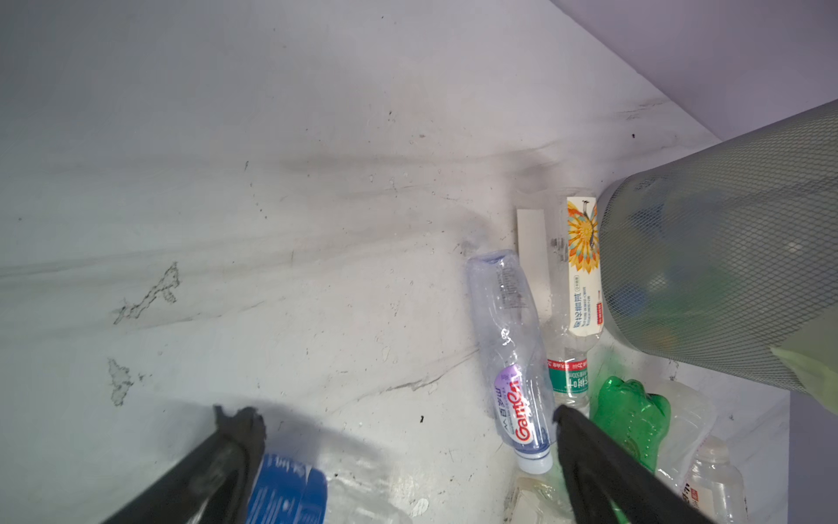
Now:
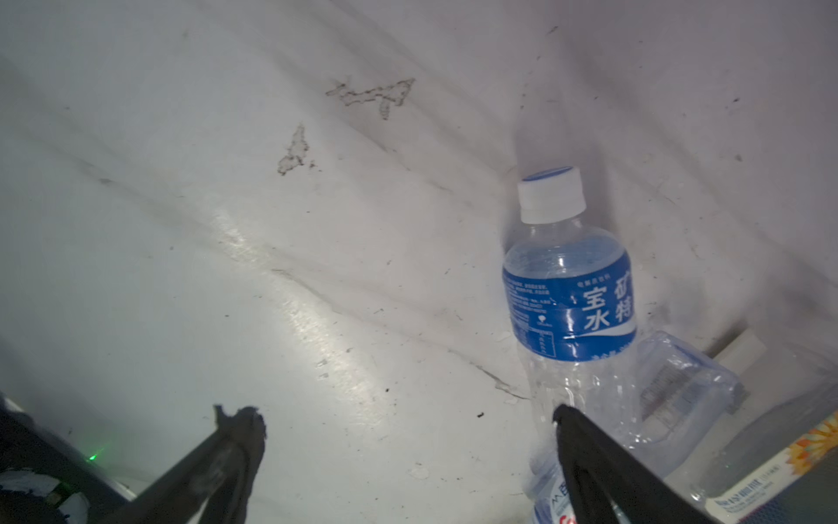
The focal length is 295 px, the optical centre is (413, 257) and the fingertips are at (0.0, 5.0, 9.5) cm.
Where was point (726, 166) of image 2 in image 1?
[420, 144]
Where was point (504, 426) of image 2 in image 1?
[445, 409]
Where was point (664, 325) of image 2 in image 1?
[476, 251]
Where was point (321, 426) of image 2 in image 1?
out of view
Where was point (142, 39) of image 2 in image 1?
out of view
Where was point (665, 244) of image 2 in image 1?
[429, 209]
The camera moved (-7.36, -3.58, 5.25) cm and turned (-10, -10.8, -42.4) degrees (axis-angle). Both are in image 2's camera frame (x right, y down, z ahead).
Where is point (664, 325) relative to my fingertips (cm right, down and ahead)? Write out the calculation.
Match in image 1: (476, 251)
Lens distortion: small
Corrected for the turn = (476, 251) rotated by (10, 10.8, 42.4) degrees = (538, 270)
Shift in x = 538 − 664 = -126 px
Pixels from centre = 538 − 413 = 125 px
Depth = (focal length × move right − pixels from centre × move ahead) / shift = (295 × (-7.36) − 125 × 5.25) / (-126) = (-2171.2 − 656.25) / (-126) = -2827.45 / (-126) = 22.4 cm
Right of the camera ≈ 19.1 cm
Down from the camera ≈ 4.9 cm
Offset = (right, down, depth) − fingertips = (19.1, 4.9, 22.4) − (0.0, 5.0, 9.5) = (19.1, -0.1, 12.9) cm
Would the fingertips close on that exact spot? no
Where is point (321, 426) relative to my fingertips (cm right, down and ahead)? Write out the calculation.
Match in image 1: out of view, so can't triangulate
Depth by eye ≈ 21.6 cm
Right of the camera ≈ -6.7 cm
Down from the camera ≈ 11.7 cm
Offset = (right, down, depth) − fingertips = (-6.7, 11.7, 21.6) − (0.0, 5.0, 9.5) = (-6.7, 6.7, 12.1) cm
Would the fingertips close on that exact spot? no
